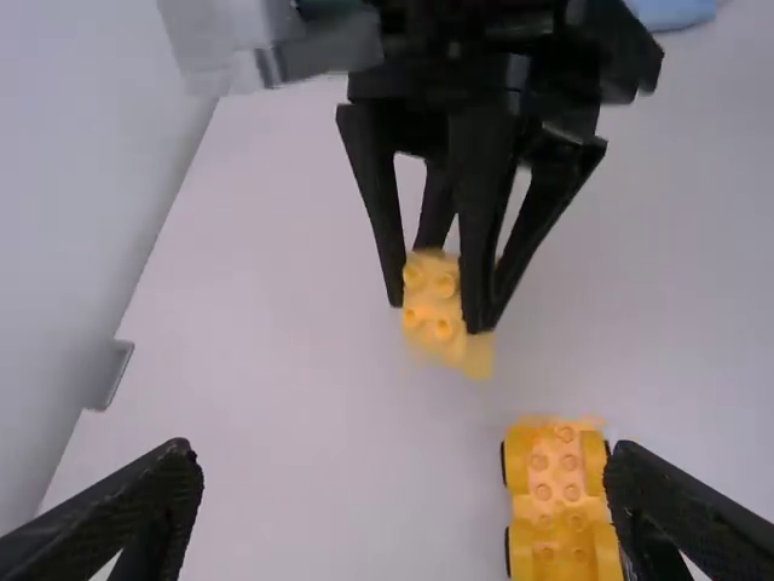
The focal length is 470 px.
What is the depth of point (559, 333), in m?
0.321
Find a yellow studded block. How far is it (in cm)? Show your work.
Pixel: (433, 326)
Edges: (411, 254), (466, 374)
Size in pixels = sqrt((466 - 411)^2 + (374 - 254)^2) = 132 px
Actual size ≈ 4.9 cm
Distance = focal length * actual size / size in pixels = 470 * 4.9 / 132 = 17.4 cm
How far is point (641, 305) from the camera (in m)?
0.311
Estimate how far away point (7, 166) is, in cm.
38.3
